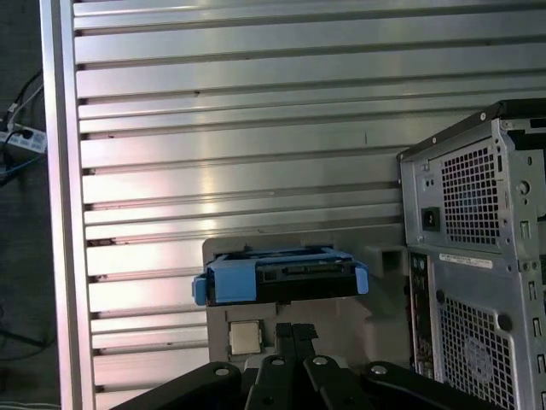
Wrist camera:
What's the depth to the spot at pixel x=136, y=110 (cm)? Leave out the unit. 38.3
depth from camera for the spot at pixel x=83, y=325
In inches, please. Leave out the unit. 14.5
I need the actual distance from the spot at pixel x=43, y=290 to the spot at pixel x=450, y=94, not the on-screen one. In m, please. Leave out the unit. 1.343
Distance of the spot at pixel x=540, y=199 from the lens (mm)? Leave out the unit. 213
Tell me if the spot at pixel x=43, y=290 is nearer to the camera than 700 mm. nope
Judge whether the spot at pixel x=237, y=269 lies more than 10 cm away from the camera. yep
